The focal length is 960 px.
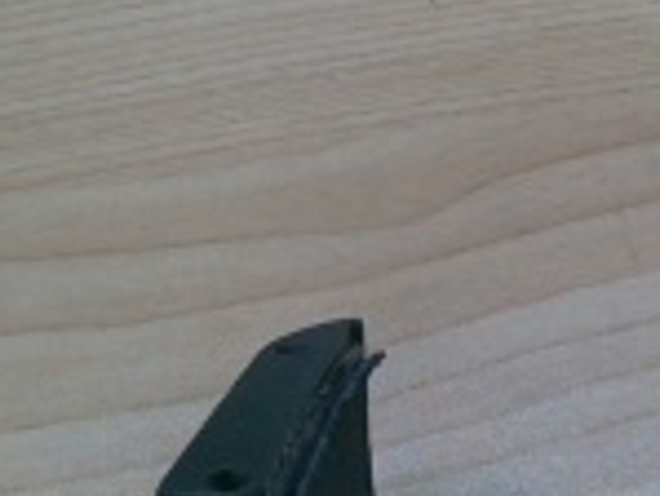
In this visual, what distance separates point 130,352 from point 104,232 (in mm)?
22

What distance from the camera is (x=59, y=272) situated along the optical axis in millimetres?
157

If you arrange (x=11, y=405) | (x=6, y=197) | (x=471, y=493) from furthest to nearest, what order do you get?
(x=6, y=197), (x=11, y=405), (x=471, y=493)

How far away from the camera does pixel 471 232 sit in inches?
5.79

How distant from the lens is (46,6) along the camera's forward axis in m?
0.188

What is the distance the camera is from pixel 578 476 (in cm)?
12.4

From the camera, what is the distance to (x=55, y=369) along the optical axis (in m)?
0.148

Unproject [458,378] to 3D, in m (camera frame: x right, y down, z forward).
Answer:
(0.018, 0.018, 0.135)

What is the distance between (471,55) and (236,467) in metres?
0.106

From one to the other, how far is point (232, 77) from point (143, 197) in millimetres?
26

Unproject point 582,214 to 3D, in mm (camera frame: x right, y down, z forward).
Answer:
(39, -5, 145)

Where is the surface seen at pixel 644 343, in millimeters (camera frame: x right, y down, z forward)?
(45, 13, 132)

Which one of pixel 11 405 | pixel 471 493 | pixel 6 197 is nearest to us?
pixel 471 493

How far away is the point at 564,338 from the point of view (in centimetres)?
13.5

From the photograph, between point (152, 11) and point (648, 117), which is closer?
point (648, 117)

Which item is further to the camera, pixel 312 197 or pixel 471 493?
pixel 312 197

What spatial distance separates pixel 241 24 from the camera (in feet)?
0.584

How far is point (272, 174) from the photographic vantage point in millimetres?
160

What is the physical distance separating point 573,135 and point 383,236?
0.035 m

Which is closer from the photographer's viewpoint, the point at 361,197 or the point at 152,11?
the point at 361,197

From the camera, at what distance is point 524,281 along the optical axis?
14.1cm

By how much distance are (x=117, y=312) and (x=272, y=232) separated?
0.026 meters

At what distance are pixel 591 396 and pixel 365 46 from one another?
0.075 meters
